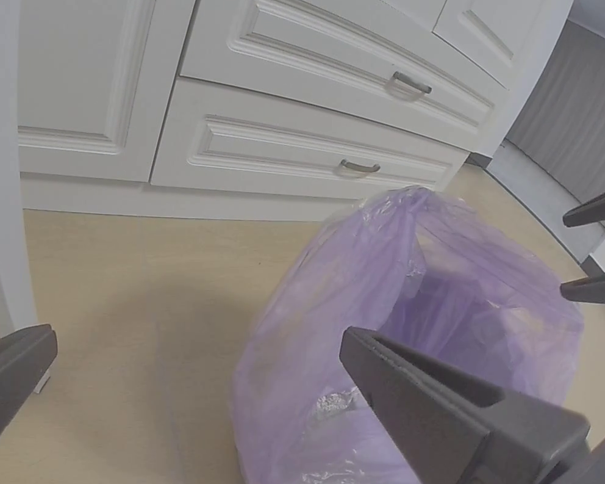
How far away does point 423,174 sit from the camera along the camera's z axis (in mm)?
790

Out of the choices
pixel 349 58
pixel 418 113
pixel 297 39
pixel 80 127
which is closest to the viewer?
pixel 80 127

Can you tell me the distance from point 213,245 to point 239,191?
0.11 meters

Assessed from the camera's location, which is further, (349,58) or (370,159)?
(370,159)

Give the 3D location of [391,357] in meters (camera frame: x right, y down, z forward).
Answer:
(0.025, 0.032, 0.090)

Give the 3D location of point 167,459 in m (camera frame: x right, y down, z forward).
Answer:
(-0.122, 0.238, 0.290)

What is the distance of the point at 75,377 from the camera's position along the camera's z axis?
0.28 meters

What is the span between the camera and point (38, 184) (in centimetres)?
34.5

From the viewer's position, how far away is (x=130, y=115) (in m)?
0.34

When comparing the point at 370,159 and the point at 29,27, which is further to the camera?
the point at 370,159

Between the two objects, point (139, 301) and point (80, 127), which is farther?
point (139, 301)

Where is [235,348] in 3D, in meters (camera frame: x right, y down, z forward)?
(-0.085, 0.148, 0.429)

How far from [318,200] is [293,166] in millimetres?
135

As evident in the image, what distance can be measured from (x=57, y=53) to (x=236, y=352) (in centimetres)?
44.3

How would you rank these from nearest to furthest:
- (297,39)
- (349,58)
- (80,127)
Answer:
(80,127), (297,39), (349,58)

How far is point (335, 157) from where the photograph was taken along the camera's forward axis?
589 millimetres

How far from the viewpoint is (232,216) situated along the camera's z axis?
0.59 metres

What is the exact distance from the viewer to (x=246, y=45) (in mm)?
343

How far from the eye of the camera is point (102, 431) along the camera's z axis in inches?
10.61

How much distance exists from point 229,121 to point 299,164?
171 millimetres

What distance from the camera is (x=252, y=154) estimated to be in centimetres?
48.9

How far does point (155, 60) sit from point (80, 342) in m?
0.36

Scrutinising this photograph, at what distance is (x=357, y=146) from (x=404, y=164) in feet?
0.56
